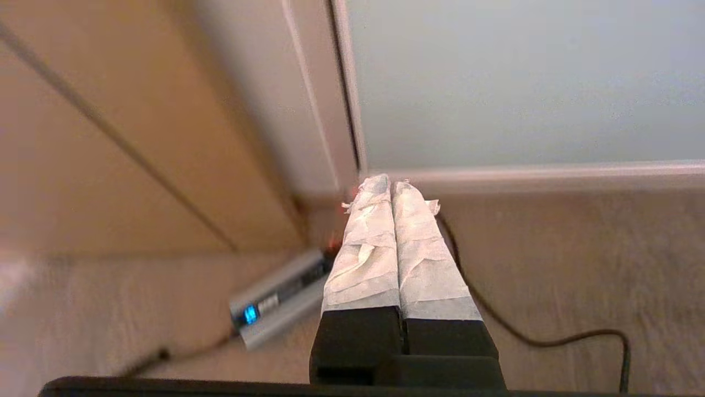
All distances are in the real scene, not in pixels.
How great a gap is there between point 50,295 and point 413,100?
921 mm

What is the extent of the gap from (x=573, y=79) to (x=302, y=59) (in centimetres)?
41.7

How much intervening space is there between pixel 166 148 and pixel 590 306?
0.787m

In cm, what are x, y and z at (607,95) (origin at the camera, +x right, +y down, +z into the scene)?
(41.7, -17.5, 57.7)

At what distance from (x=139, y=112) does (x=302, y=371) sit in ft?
1.725

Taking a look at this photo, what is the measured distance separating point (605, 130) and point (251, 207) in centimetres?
65.5

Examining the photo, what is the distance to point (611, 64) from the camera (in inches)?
20.73

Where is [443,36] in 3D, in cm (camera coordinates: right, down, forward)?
(12.7, -23.2, 49.4)

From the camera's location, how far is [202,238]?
0.733 metres

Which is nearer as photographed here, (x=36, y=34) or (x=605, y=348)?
(x=36, y=34)

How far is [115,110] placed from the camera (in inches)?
16.48

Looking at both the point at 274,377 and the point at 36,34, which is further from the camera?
the point at 274,377

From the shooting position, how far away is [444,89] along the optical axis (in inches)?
22.72

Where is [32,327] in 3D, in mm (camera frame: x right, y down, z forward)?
(-715, 277, 794)

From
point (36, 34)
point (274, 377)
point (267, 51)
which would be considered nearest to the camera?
point (36, 34)

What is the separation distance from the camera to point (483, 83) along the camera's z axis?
1.850 ft

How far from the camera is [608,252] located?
2.389ft

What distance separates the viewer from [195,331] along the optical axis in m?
0.743

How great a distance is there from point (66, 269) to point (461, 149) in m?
0.950

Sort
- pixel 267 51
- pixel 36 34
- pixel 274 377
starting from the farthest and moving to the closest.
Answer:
pixel 274 377
pixel 267 51
pixel 36 34

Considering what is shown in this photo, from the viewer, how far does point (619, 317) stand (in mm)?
668

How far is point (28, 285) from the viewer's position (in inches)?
33.36

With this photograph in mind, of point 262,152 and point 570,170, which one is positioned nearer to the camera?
point 262,152
